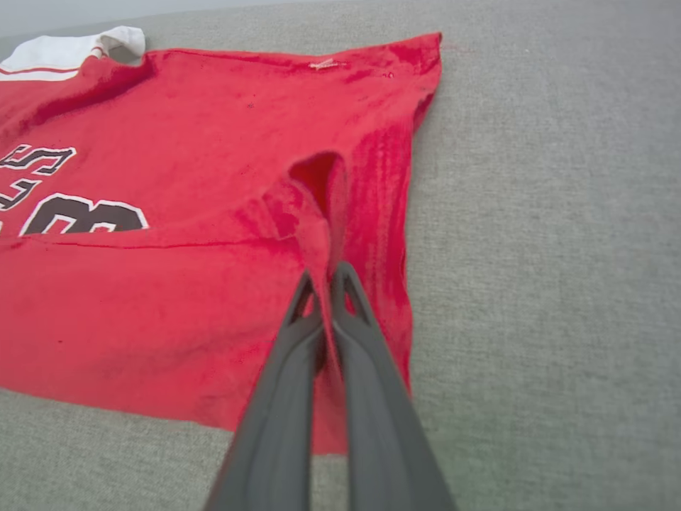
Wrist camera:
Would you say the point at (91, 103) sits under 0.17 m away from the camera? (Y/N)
N.

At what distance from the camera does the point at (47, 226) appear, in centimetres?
18.5

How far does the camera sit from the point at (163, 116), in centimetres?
22.7

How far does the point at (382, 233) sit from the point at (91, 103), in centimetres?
24.3

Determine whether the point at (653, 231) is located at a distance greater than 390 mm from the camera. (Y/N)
N.

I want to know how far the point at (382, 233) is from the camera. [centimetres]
15.6

